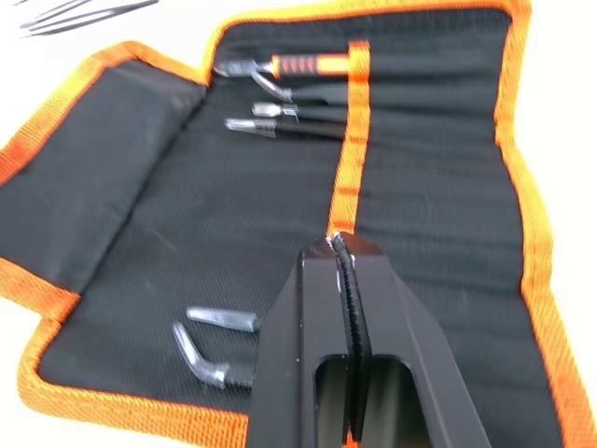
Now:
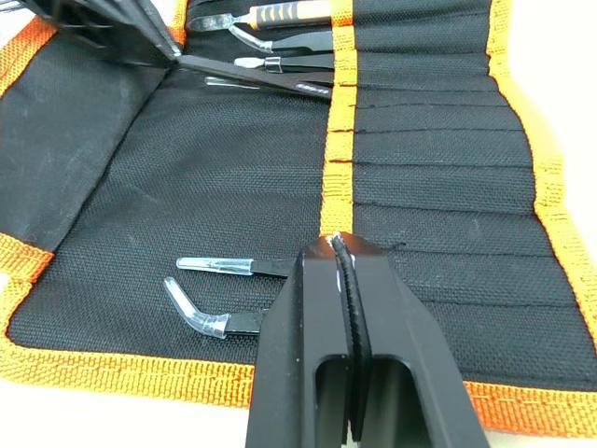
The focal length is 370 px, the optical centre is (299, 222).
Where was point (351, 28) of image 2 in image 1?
[366, 85]
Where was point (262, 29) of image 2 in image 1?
[283, 79]
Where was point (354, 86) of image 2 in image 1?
[365, 142]
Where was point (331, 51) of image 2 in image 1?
[346, 106]
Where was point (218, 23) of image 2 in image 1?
[242, 69]
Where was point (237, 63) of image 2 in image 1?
[256, 109]
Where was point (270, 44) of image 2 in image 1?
[290, 93]
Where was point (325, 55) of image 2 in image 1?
[339, 109]
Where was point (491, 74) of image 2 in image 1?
[496, 140]
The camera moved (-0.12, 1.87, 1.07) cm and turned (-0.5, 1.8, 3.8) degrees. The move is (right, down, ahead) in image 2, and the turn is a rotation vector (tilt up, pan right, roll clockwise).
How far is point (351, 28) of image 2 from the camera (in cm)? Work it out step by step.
In image 1: (366, 85)
Lens distortion: small
With the camera's turn undone = (366, 85) rotated by (0.5, -1.8, -3.8) degrees = (345, 78)
Parallax in y = 78 − 28 = 50 px
Pixels from centre = 78 − 222 = -144 px
Depth = (focal length × move down − pixels from centre × move ahead) ÷ parallax = (370 × 1.87 − (-144) × 1.07) ÷ 50 = (691.9 − (-154.08)) ÷ 50 = 845.98 ÷ 50 = 16.9 cm
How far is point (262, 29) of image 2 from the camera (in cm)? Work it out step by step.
In image 1: (283, 79)
Lens distortion: small
With the camera's turn undone = (283, 79) rotated by (0.5, -1.8, -3.8) degrees = (262, 77)
Parallax in y = 77 − 29 = 48 px
Pixels from centre = 77 − 222 = -145 px
Depth = (focal length × move down − pixels from centre × move ahead) ÷ parallax = (370 × 1.87 − (-145) × 1.07) ÷ 48 = (691.9 − (-155.15)) ÷ 48 = 847.05 ÷ 48 = 17.6 cm
